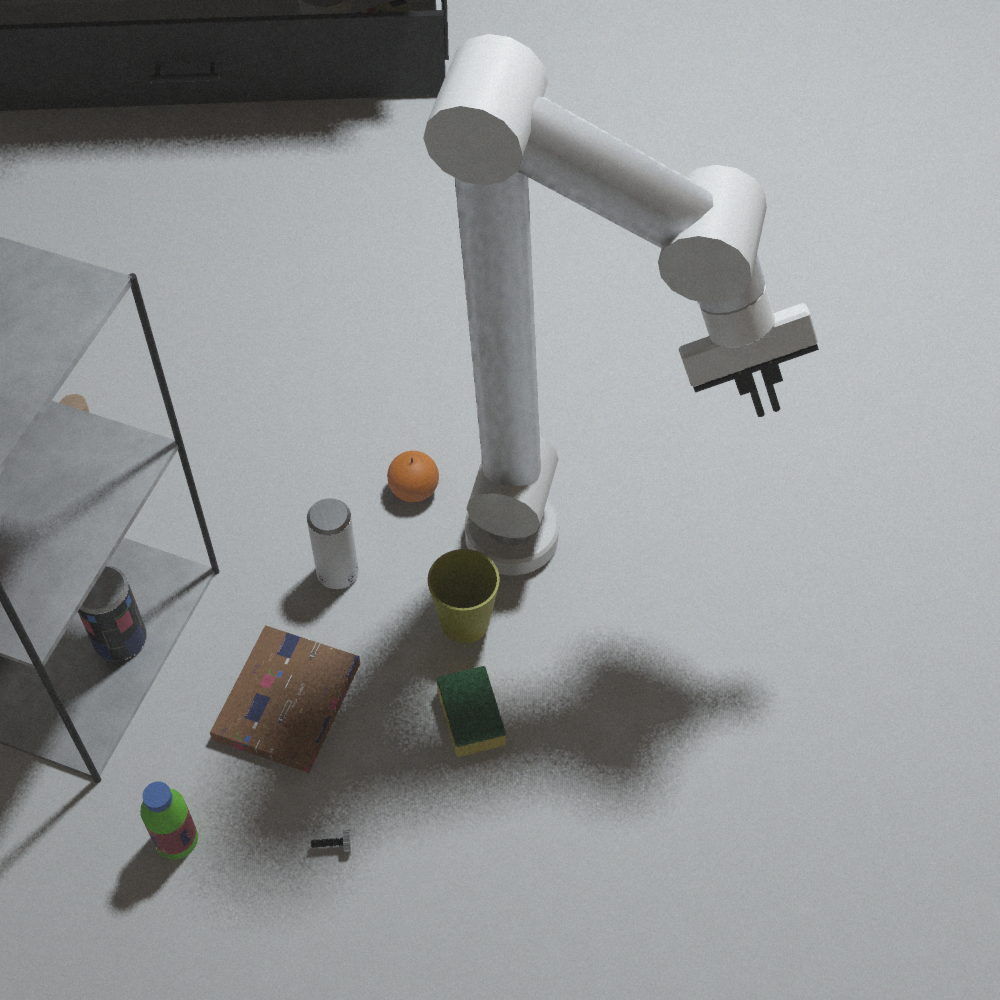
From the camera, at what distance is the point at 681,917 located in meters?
1.687

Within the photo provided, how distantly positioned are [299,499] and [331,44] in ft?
2.550

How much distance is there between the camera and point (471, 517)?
186.2 centimetres

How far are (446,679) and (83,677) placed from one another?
441 mm

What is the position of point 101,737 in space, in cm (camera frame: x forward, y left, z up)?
(179.9, 47.0, -28.0)

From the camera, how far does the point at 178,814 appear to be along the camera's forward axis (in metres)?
1.654

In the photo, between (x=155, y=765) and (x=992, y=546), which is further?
(x=992, y=546)

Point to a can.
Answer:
[333,543]

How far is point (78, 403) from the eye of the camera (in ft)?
6.774

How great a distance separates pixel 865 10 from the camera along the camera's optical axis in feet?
8.430

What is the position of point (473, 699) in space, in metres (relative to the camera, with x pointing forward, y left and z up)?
(1.799, 0.031, -0.235)

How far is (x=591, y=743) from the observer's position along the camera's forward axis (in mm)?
1806

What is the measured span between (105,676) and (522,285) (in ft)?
2.375

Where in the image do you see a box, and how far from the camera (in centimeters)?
[286, 698], 181.5 centimeters

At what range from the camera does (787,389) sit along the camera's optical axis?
6.919 feet

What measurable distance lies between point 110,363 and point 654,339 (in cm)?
76.4

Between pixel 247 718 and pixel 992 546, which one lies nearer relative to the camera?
pixel 247 718

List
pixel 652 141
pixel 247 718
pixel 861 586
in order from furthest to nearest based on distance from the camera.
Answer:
1. pixel 652 141
2. pixel 861 586
3. pixel 247 718

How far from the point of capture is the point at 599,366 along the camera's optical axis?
213.1 centimetres
